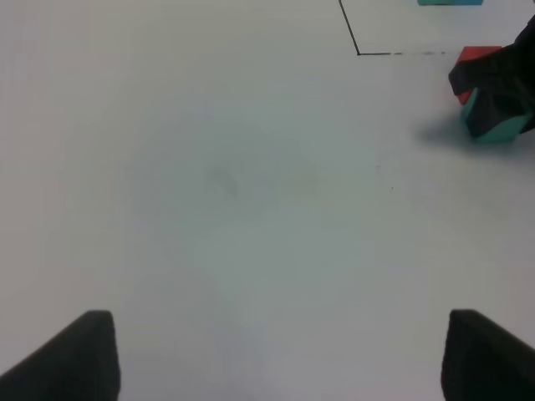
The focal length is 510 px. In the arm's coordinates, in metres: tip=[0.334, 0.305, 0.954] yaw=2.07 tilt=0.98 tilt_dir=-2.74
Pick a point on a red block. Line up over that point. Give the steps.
Red block: at (471, 52)
Where the gripper would land: below the image
Error right in the image ≈ 0.217 m
Error up in the image ≈ 0.341 m
Image right, in the arm's axes = (cos(yaw), sin(yaw)) = (cos(2.07), sin(2.07)) = (-0.479, 0.878)
Image up, in the arm's axes = (-sin(yaw), cos(yaw)) = (-0.878, -0.479)
Move = error right × image right + error up × image up = 0.217 × (-0.479, 0.878) + 0.341 × (-0.878, -0.479) = (-0.403, 0.027) m
Goal = tip + move = (0.334, 0.305) + (-0.403, 0.027) = (-0.069, 0.332) m
Length of the move = √((-0.403)² + 0.027²) = 0.404 m
Lined up before the move (within 0.02 m)? 0.404 ≥ 0.02, so no
